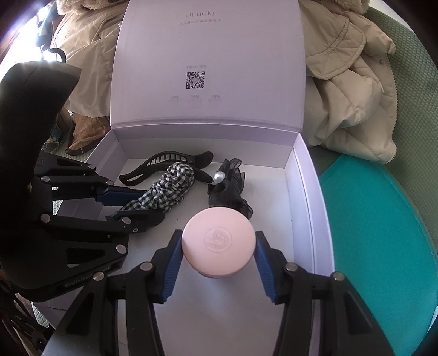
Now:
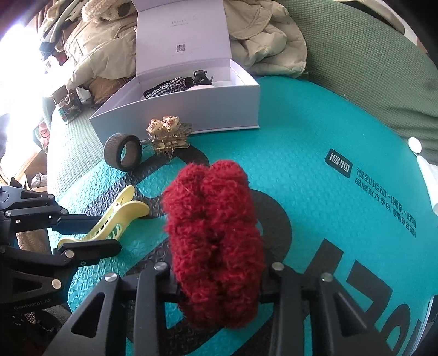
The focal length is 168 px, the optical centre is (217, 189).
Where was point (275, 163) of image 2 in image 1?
out of view
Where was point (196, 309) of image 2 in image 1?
on the gripper
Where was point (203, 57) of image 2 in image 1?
[242, 114]
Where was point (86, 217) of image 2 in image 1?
moved
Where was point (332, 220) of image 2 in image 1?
out of view
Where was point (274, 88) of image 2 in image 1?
[351, 214]
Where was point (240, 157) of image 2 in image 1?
out of view
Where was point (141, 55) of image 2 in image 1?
[120, 86]
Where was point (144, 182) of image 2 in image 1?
out of view
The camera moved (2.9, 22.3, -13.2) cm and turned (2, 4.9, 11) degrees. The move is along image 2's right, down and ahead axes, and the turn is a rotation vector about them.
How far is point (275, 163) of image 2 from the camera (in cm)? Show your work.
Match in image 1: out of view, so can't triangulate
Depth by eye ≈ 17.2 cm
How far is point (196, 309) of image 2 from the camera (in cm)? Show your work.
Match in image 1: it moves with the camera, so can't triangulate
Depth by eye ≈ 6.1 cm
